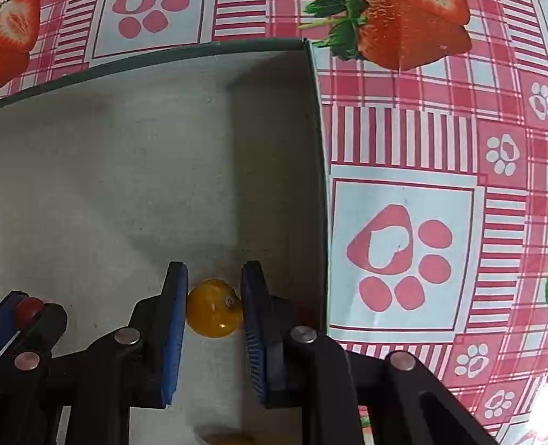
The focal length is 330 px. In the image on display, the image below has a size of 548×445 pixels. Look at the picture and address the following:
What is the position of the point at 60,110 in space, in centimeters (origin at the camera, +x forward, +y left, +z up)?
(13.3, 10.5, 5.5)

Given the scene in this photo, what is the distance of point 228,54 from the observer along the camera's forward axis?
10.4cm

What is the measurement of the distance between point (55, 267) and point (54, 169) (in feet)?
0.18

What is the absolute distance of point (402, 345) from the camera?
135 millimetres

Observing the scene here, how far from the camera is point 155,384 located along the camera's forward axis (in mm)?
64

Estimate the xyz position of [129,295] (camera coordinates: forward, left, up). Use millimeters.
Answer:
(146, 67, -37)

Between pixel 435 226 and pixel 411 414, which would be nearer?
pixel 411 414

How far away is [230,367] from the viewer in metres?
0.14

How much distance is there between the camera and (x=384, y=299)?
13.4cm

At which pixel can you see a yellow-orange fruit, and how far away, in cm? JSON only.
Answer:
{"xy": [213, 308], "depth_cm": 11.7}

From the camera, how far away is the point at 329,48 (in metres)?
0.13

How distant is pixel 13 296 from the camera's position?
0.432 ft

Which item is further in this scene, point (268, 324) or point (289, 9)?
point (289, 9)

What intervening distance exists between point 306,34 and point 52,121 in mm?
137

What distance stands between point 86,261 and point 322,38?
157 mm

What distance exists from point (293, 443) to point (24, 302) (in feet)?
0.51

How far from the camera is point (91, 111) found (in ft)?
0.45

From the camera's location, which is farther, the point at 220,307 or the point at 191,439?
the point at 191,439
